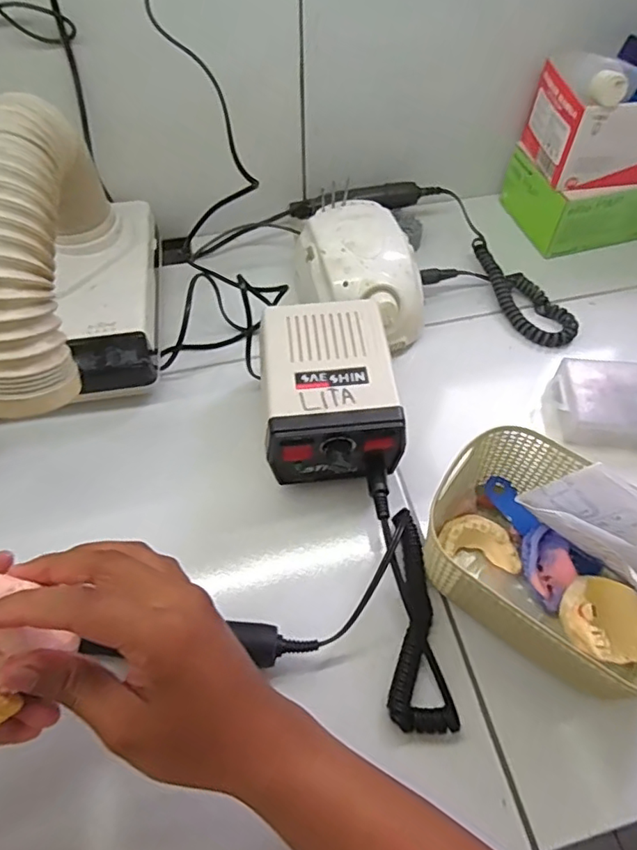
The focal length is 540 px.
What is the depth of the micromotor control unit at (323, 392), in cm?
44.3
